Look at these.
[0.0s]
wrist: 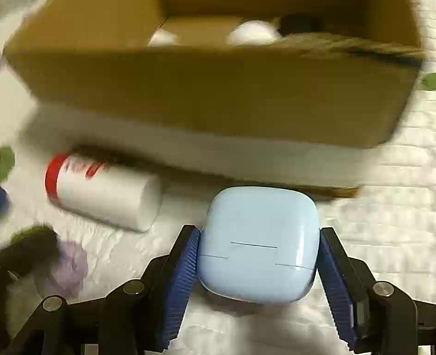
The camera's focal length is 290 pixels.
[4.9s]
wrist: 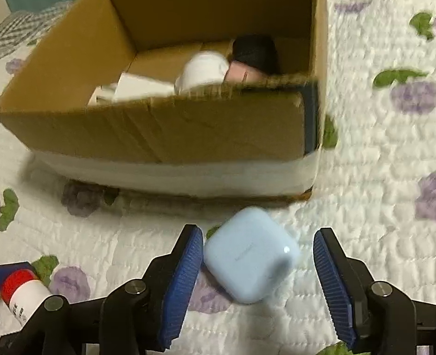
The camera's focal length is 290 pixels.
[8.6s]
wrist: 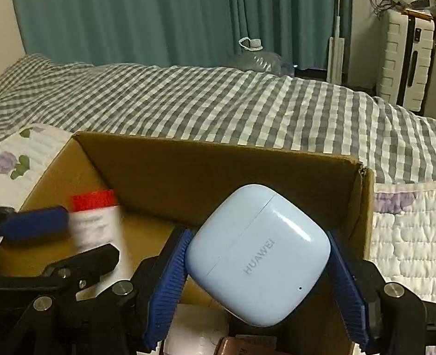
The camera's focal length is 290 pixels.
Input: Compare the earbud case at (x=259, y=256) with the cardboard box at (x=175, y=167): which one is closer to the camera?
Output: the earbud case
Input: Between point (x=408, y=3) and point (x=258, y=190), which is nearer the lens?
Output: point (x=258, y=190)
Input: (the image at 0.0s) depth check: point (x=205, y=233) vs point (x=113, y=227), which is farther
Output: point (x=113, y=227)
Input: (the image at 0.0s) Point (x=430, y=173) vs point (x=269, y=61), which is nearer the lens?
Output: point (x=269, y=61)
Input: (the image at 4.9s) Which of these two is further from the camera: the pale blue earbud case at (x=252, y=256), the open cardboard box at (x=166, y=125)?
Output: the pale blue earbud case
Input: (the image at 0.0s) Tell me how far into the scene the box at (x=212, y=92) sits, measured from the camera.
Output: 9.8 cm
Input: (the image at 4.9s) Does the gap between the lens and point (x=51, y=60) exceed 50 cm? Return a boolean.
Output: false
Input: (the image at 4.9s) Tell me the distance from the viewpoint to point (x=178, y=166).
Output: 14.9 cm
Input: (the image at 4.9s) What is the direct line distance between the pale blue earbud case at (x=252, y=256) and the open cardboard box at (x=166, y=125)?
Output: 8.0 cm
